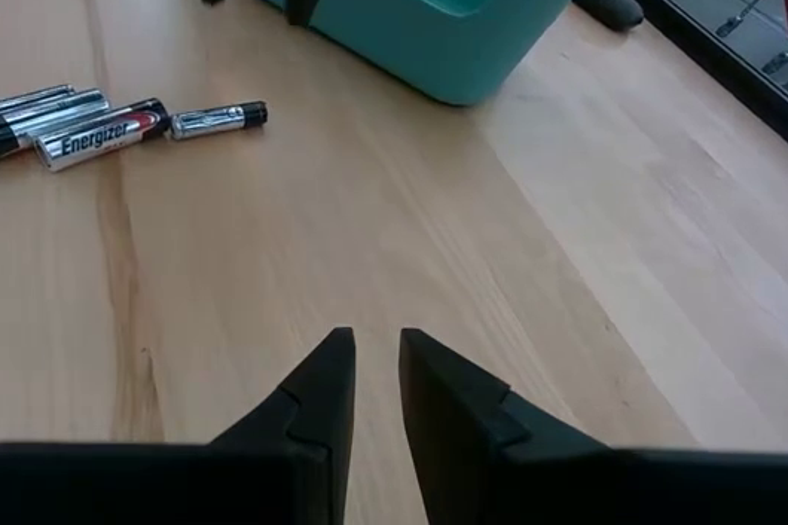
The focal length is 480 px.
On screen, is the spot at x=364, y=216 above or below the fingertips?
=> In the photo, the spot at x=364, y=216 is above the fingertips.
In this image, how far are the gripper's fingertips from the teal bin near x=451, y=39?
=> 7.4 inches in a straight line.
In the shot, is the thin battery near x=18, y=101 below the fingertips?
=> Nope.
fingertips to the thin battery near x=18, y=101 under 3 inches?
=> Nope
